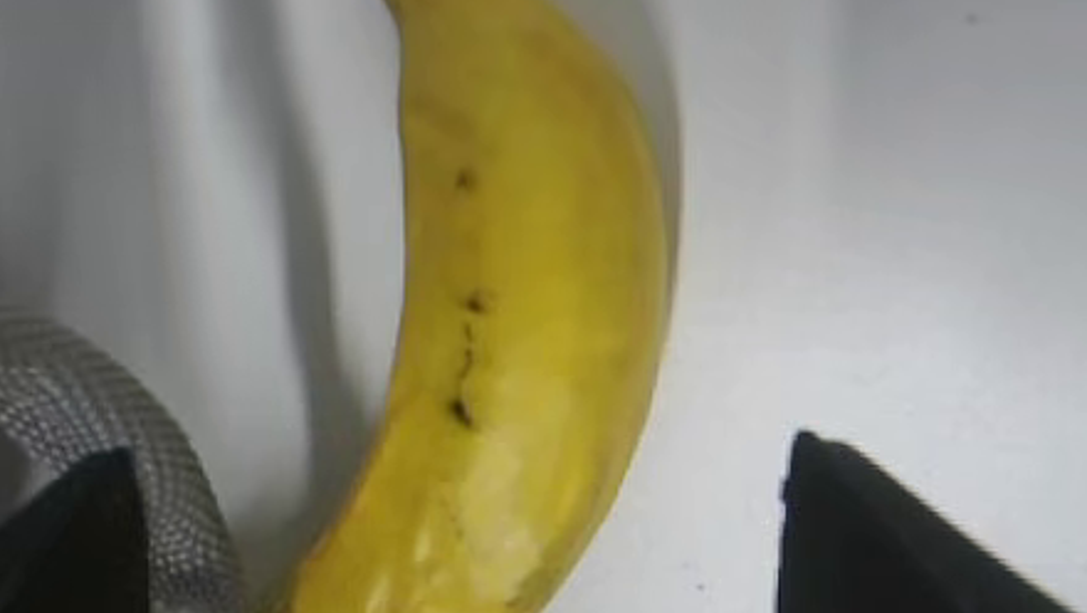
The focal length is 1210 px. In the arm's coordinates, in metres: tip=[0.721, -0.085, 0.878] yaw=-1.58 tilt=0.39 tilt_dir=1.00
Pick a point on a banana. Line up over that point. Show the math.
Banana: at (532, 322)
Where the gripper would land: (562, 396)
Offset right in the image: about -0.004 m
Offset up in the image: about 0.009 m
Image right, in the arm's axes = (cos(yaw), sin(yaw)) = (cos(-1.58), sin(-1.58)) = (-0.009, -1.000)
Image up, in the arm's axes = (-sin(yaw), cos(yaw)) = (1.000, -0.009)
Move = offset right * image right + offset up * image up = -0.004 * (-0.009, -1.000) + 0.009 * (1.000, -0.009) = (0.009, 0.004) m
Goal = tip + move = (0.721, -0.085) + (0.009, 0.004) = (0.730, -0.081) m
Length of the move = sqrt(0.009^2 + 0.004^2) = 0.010 m
Already lined up (within 0.02 m)? 0.010 < 0.02, so yes
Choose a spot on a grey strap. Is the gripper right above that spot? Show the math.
Grey strap: at (65, 406)
Where the gripper would land: (562, 396)
Offset right in the image: about -0.053 m
Offset up in the image: about 0.004 m
Image right, in the arm's axes = (cos(yaw), sin(yaw)) = (cos(-1.58), sin(-1.58)) = (-0.009, -1.000)
Image up, in the arm's axes = (-sin(yaw), cos(yaw)) = (1.000, -0.009)
Move = offset right * image right + offset up * image up = -0.053 * (-0.009, -1.000) + 0.004 * (1.000, -0.009) = (0.004, 0.053) m
Goal = tip + move = (0.721, -0.085) + (0.004, 0.053) = (0.725, -0.032) m
Length of the move = sqrt(0.004^2 + 0.053^2) = 0.053 m
Lined up (within 0.02 m)? 0.053 >= 0.02, so no
